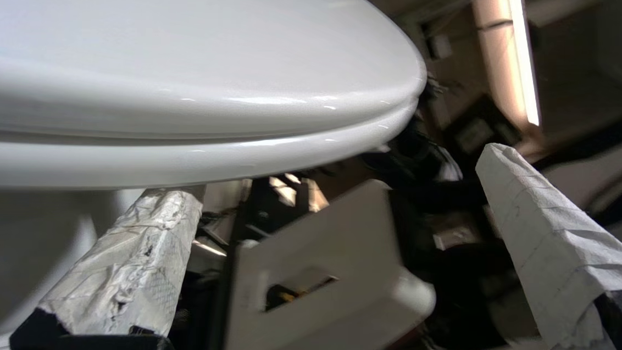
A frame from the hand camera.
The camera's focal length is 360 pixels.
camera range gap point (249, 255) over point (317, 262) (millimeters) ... 72
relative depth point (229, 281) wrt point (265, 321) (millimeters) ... 85
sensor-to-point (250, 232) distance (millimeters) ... 549
